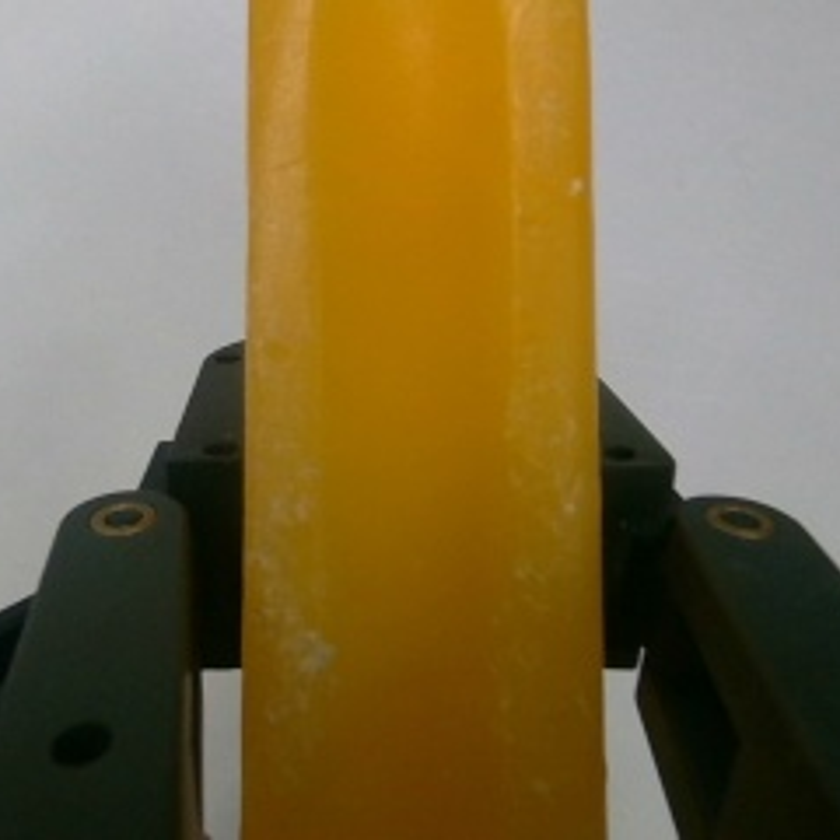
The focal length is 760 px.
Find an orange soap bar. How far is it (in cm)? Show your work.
Position in the image: (425, 607)
Edge pixels: (250, 419), (593, 419)
Apparent size = 593 − 250 = 343 px
Real size ≈ 3.3 cm
Distance = focal length × real size / apparent size = 760 × 3.3 / 343 = 7.3 cm
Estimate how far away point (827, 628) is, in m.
0.062
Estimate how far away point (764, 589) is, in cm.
6.7
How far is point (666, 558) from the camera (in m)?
0.079
